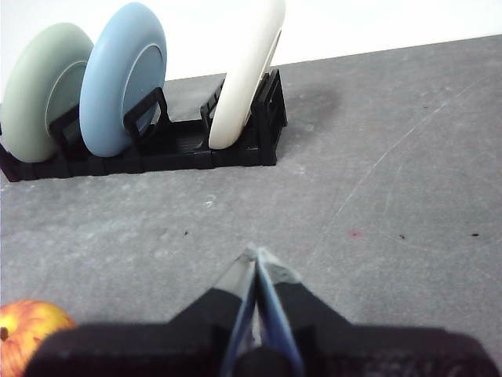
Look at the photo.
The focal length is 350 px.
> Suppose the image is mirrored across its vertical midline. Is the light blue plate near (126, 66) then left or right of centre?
Right
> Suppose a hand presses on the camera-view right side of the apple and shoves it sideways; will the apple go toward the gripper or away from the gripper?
Away from the gripper
